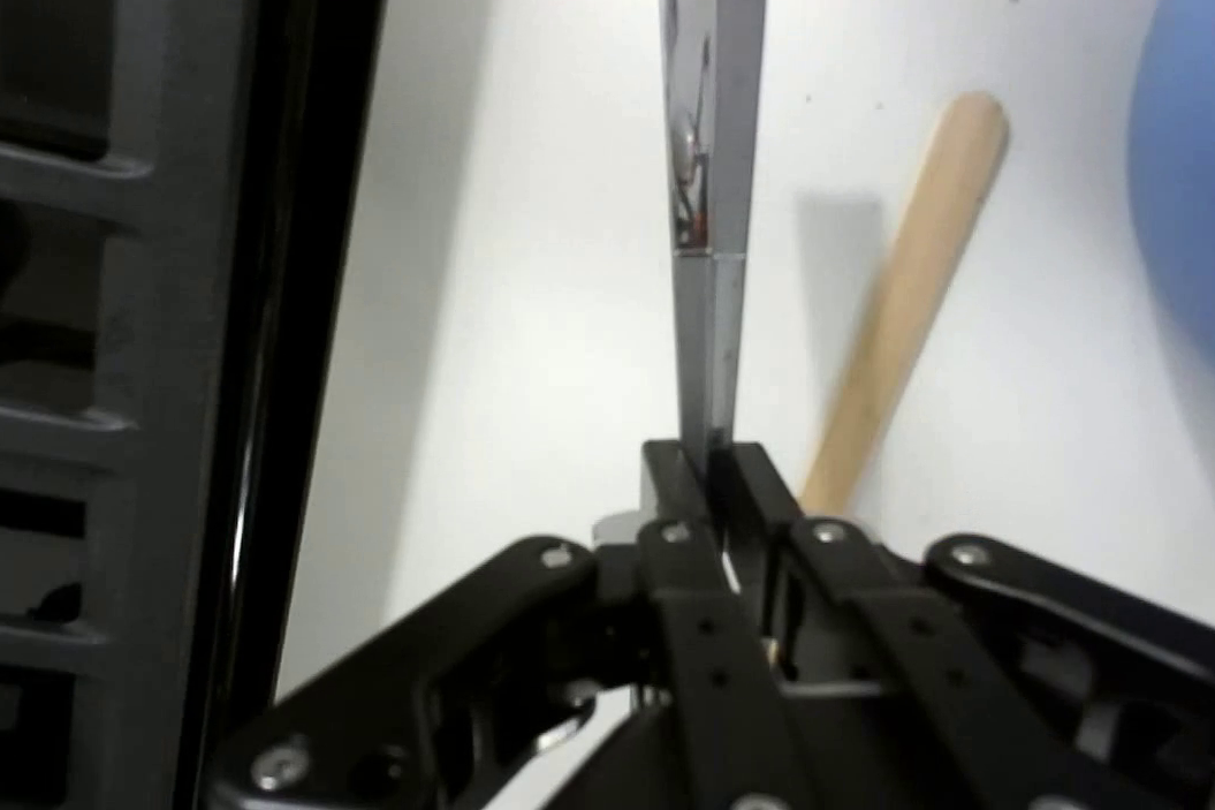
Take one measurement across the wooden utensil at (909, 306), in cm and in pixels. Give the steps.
Physical span ≈ 1.7 cm
Edge pixels: (873, 293), (935, 317)
Span in the image = √((935 - 873)² + (317 - 293)²) = 66 px
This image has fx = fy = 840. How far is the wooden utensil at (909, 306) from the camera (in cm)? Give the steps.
Distance from the camera = focal length × physical span / span in the image = 840 × 1.7 / 66 = 21.6 cm
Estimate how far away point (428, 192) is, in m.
0.197
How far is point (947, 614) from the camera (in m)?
0.100
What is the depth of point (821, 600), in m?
0.112
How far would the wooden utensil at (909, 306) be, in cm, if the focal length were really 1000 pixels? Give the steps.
Distance from the camera = focal length × physical span / span in the image = 1000 × 1.7 / 66 = 25.8 cm
